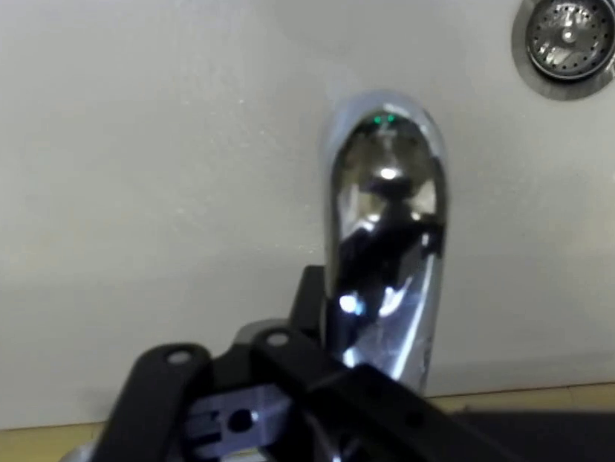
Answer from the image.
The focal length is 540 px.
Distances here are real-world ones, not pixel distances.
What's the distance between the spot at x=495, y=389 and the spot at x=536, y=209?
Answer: 19.5 centimetres
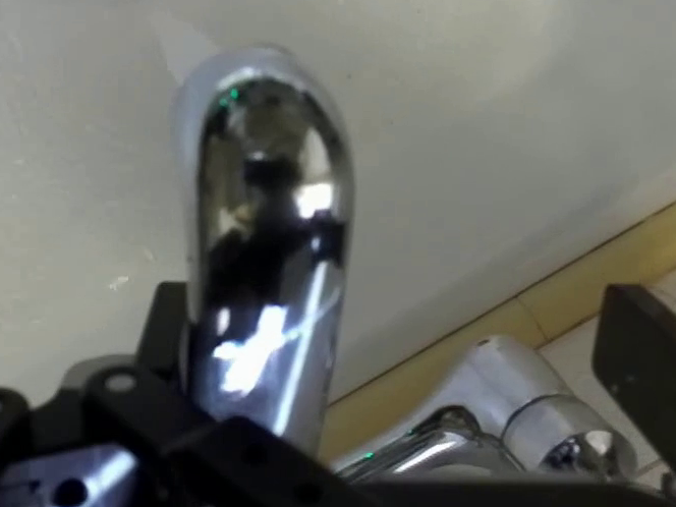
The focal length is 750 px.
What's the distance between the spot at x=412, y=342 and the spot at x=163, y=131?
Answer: 21.1 centimetres
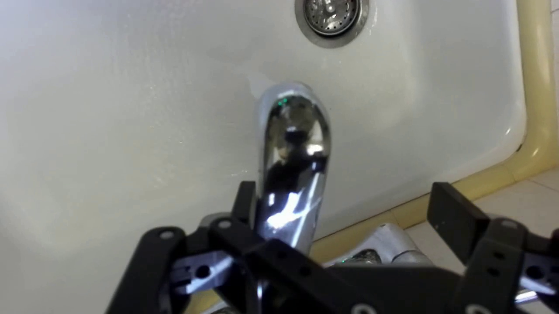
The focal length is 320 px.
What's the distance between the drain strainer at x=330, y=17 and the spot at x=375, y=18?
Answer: 7.0 centimetres
